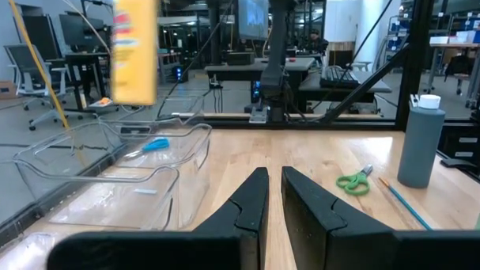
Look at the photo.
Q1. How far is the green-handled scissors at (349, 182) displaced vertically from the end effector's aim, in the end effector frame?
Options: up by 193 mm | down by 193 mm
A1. down by 193 mm

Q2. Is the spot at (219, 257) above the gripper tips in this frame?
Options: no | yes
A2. no

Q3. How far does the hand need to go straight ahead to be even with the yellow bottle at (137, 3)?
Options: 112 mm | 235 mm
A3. 235 mm

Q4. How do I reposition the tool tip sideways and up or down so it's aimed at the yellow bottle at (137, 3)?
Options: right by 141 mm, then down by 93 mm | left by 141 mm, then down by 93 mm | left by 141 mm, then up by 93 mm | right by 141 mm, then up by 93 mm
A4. left by 141 mm, then up by 93 mm

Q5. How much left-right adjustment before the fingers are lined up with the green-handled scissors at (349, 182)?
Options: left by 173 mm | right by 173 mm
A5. right by 173 mm

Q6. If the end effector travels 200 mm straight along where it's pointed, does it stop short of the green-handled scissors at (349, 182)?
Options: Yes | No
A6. Yes

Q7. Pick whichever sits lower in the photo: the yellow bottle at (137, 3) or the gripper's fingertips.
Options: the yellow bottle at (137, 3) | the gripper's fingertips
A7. the gripper's fingertips

